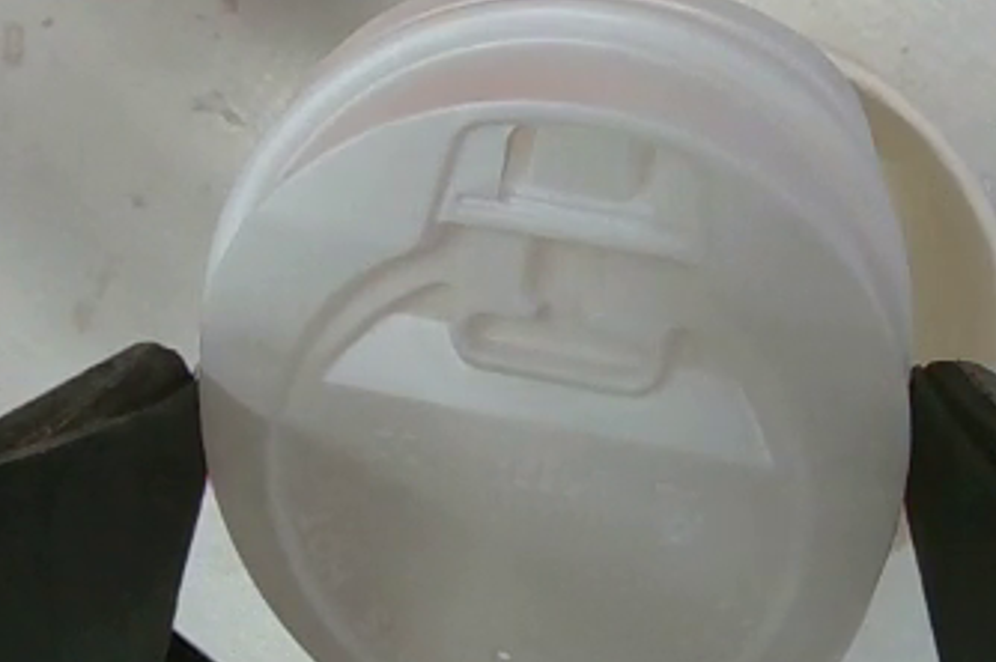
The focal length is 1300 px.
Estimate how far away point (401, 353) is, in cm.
13.2
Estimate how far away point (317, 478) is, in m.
0.137
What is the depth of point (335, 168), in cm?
12.6
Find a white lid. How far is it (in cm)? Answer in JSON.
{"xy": [553, 329], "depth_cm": 12.8}
